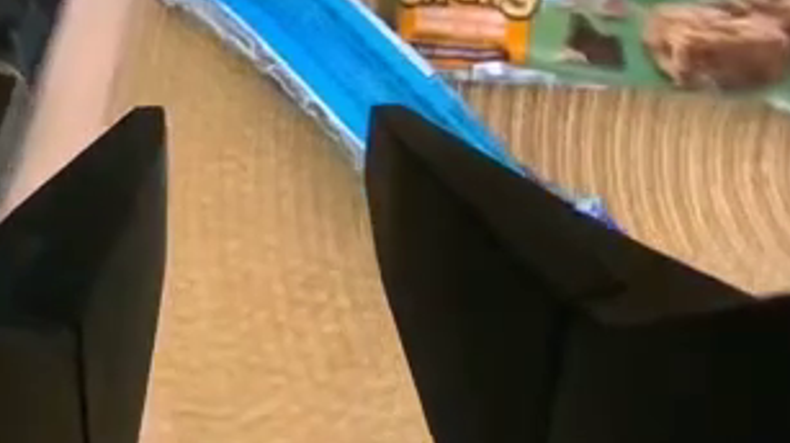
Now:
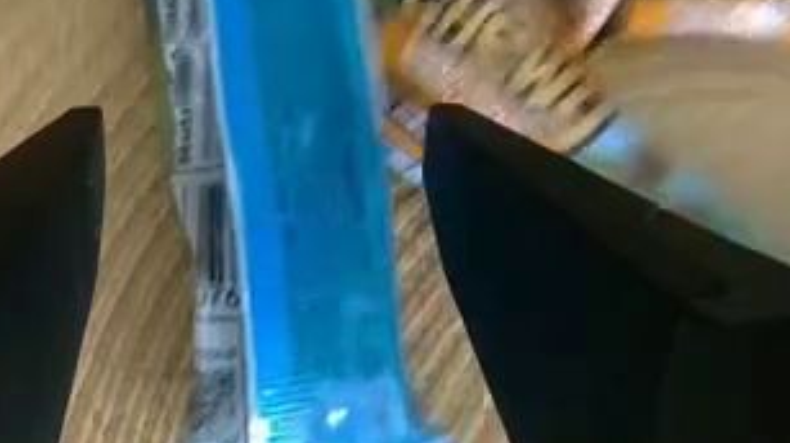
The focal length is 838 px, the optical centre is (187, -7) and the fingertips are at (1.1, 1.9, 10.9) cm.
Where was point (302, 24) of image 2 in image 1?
[351, 53]
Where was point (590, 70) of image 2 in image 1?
out of view
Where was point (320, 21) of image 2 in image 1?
[359, 45]
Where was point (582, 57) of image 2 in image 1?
out of view
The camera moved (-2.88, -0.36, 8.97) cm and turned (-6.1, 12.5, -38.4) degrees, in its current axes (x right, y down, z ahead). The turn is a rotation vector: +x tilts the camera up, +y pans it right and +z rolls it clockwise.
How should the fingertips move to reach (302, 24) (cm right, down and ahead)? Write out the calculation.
Same point in image 1: (351, 53)
Lens distortion: small
With the camera's turn undone = (351, 53) rotated by (6.1, -12.5, 38.4) degrees = (136, -2)
Shift in x = 136 - 302 = -166 px
Pixels from centre = 136 - 187 = -51 px
Depth = (focal length * move right - pixels from centre * move ahead) / shift = (838 * (-2.88) - (-51) * 8.97) / (-166) = (-2413.44 - (-457.47)) / (-166) = -1955.97 / (-166) = 11.8 cm
Right of the camera = (x - centre x) * depth / focal length = (302 - 187) * 11.8 / 838 = 1.6 cm
Down from the camera = (y - centre y) * depth / focal length = (24 - (-7)) * 11.8 / 838 = 0.4 cm
From the fingertips = (right, down, depth) - fingertips = (1.6, 0.4, 11.8) - (1.1, 1.9, 10.9) = (0.5, -1.5, 0.9) cm
Between the fingers? maybe
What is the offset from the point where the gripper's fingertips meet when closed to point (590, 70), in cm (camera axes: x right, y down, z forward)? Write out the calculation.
Same point in image 1: out of view, so can't triangulate
Estimated depth: about 12.9 cm
Right of the camera = (x - centre x) * depth / focal length = (590 - 187) * 12.9 / 838 = 6.2 cm
Down from the camera = (y - centre y) * depth / focal length = (70 - (-7)) * 12.9 / 838 = 1.2 cm
From the fingertips = (right, down, depth) - fingertips = (6.2, 1.2, 12.9) - (1.1, 1.9, 10.9) = (5.1, -0.7, 2.0) cm
Between the fingers? no
